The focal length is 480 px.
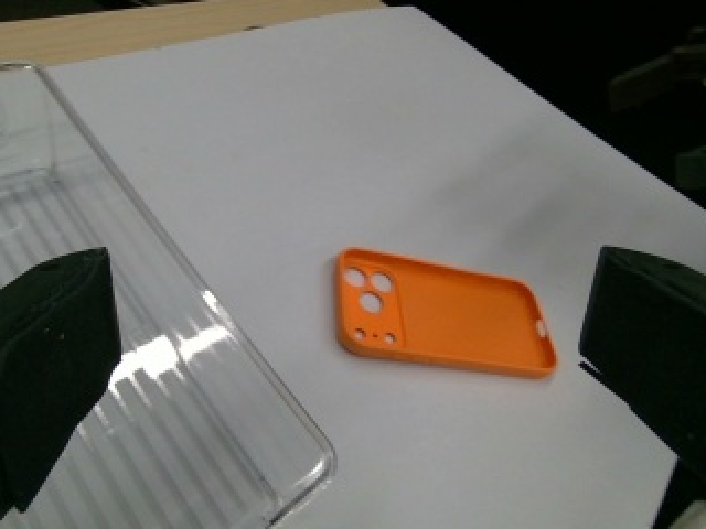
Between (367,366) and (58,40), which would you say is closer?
(367,366)

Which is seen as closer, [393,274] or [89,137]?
[89,137]

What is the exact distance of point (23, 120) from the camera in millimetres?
249

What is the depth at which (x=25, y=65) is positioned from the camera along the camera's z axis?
0.23 metres

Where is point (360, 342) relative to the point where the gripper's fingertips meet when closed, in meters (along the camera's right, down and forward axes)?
(0.002, 0.038, 0.162)

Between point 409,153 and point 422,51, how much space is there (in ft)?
0.69

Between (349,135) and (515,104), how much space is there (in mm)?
255

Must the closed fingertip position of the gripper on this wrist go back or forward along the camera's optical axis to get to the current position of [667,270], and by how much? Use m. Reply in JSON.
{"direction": "back", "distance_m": 0.029}

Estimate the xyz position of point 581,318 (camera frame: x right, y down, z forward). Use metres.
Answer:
(0.173, 0.041, 0.376)

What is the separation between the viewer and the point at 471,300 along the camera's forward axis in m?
0.34

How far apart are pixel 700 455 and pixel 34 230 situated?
29.7cm

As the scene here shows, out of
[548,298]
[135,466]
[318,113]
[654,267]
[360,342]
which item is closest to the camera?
[654,267]

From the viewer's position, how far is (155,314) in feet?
0.82

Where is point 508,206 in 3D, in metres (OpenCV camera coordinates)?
(0.138, -0.052, 0.437)

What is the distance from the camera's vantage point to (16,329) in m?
0.06

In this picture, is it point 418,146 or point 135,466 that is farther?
point 418,146

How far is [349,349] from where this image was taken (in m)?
0.28

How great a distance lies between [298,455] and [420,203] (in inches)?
9.05

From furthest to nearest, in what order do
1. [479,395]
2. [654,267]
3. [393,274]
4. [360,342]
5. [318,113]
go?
1. [318,113]
2. [393,274]
3. [479,395]
4. [360,342]
5. [654,267]

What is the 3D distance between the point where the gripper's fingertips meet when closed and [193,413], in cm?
15.4

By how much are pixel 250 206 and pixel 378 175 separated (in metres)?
0.12

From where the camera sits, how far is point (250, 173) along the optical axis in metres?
0.35

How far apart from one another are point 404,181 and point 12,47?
34.1 centimetres

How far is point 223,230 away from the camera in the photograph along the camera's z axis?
0.998 ft

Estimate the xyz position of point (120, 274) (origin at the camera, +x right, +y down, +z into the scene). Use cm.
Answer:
(-13.0, 0.6, 25.8)

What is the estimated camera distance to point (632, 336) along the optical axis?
8.3 cm

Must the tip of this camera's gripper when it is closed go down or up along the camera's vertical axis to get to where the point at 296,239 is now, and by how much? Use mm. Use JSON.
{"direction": "up", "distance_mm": 24}
